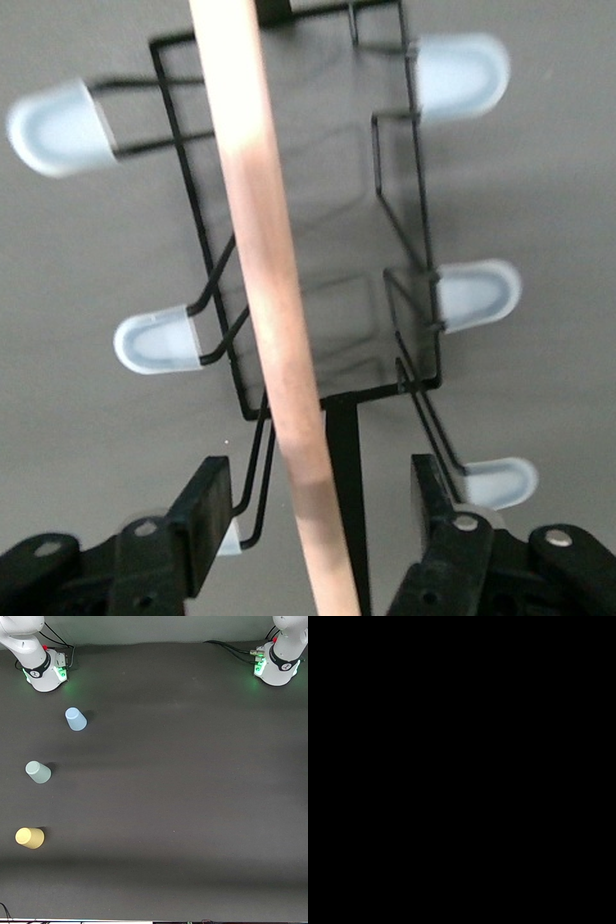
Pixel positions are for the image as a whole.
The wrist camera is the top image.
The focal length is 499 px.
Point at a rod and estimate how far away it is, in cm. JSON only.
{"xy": [275, 295], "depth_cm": 12.2}
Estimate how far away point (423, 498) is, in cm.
13.1
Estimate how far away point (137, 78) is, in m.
0.260
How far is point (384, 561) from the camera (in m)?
0.377
